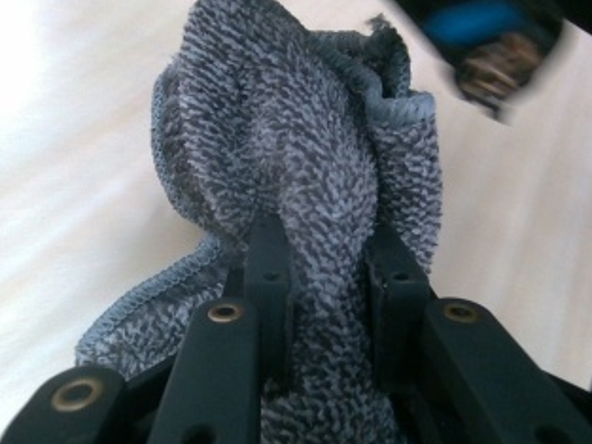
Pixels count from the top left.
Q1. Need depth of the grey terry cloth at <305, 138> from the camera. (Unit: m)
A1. 0.087 m

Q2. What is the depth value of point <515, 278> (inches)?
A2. 7.6 in

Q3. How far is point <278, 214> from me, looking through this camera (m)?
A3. 0.094 m

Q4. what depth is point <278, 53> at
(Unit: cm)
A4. 9.0 cm

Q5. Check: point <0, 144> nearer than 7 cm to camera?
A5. no

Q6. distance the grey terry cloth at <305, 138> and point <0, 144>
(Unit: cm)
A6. 13.2 cm

